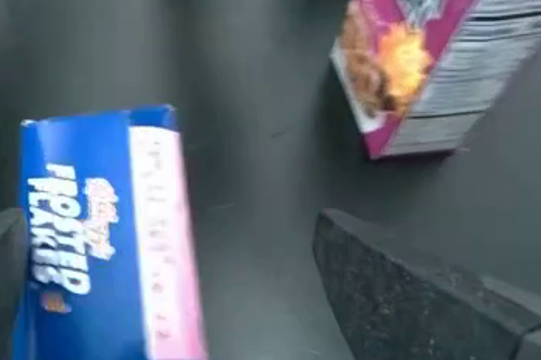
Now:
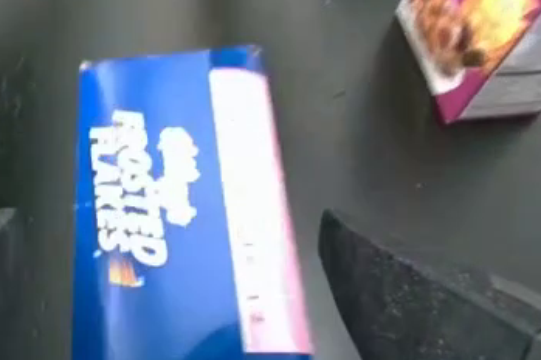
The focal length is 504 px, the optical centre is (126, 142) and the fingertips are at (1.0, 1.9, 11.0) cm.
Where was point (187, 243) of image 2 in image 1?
[106, 275]
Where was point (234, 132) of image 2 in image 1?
[148, 182]
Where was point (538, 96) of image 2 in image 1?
[448, 136]
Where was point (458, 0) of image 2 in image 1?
[375, 51]
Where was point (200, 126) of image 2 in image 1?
[120, 177]
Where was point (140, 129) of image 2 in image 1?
[71, 180]
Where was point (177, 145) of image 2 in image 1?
[101, 193]
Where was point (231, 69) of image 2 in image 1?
[148, 127]
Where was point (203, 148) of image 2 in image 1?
[122, 195]
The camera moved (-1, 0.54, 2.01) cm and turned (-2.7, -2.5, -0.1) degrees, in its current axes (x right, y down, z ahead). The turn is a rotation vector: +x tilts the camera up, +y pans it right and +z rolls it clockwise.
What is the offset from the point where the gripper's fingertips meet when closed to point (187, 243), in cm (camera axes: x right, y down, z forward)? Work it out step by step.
Same point in image 1: (106, 275)
Lens distortion: small
Without the rotation = (106, 275) rotated by (2.7, 2.5, 0.1) degrees = (128, 250)
Disparity in x = 128 - 187 = -59 px
Pixels from centre = 128 - 126 = 2 px
Depth = (focal length * move right - pixels from centre * move ahead) / disparity = (504 * (-1) - 2 * 2.01) / (-59) = (-504 - 4.02) / (-59) = -508.02 / (-59) = 8.6 cm
Right of the camera = (x - centre x) * depth / focal length = (187 - 126) * 8.6 / 504 = 1.0 cm
Down from the camera = (y - centre y) * depth / focal length = (243 - 142) * 8.6 / 504 = 1.7 cm
Offset = (right, down, depth) - fingertips = (1.0, 1.7, 8.6) - (1.0, 1.9, 11.0) = (0.0, -0.2, -2.4) cm
Would closing now pinch that exact spot? yes
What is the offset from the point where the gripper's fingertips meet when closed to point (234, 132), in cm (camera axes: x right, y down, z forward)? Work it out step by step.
Same point in image 1: (148, 182)
Lens distortion: small
Without the rotation = (148, 182) rotated by (2.7, 2.5, 0.1) degrees = (170, 158)
Disparity in x = 170 - 234 = -64 px
Pixels from centre = 170 - 126 = 44 px
Depth = (focal length * move right - pixels from centre * move ahead) / disparity = (504 * (-1) - 44 * 2.01) / (-64) = (-504 - 88.44) / (-64) = -592.44 / (-64) = 9.3 cm
Right of the camera = (x - centre x) * depth / focal length = (234 - 126) * 9.3 / 504 = 2.0 cm
Down from the camera = (y - centre y) * depth / focal length = (132 - 142) * 9.3 / 504 = -0.2 cm
Offset = (right, down, depth) - fingertips = (2.0, -0.2, 9.3) - (1.0, 1.9, 11.0) = (1.0, -2.1, -1.7) cm
Would closing now pinch that exact spot? no
